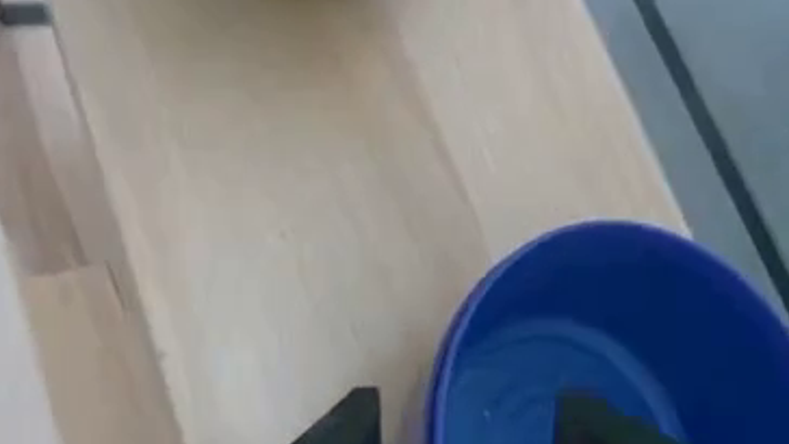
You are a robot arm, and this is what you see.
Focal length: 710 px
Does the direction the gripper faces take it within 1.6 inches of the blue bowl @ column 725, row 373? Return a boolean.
false
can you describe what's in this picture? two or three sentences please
a deep blue bowl sits at the lower right on a pale wooden surface, with dark blurry gripper tips at the bottom edge. there's a grey area with a dark line running across the upper right, and more wood on the left. a sliver of something else is cut off at the top.
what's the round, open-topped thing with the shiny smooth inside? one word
bowl
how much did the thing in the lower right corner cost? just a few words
can't tell from the photo
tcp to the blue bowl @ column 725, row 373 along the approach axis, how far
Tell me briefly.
3.5 inches in the pointing direction.
